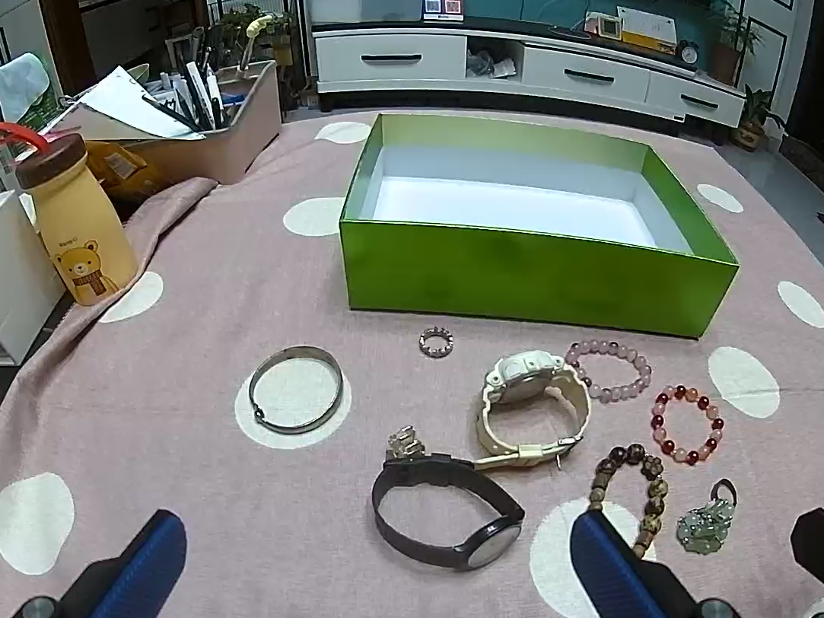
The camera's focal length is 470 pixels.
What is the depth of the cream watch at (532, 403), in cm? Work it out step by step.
Actual size ≈ 6.1 cm
Endpoints: (532, 350), (532, 465)
Apparent size = 465 - 350 = 115 px
Distance = focal length * actual size / apparent size = 470 * 6.1 / 115 = 24.9 cm
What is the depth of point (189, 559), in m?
0.218
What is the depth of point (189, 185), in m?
0.432
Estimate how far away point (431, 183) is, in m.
0.439
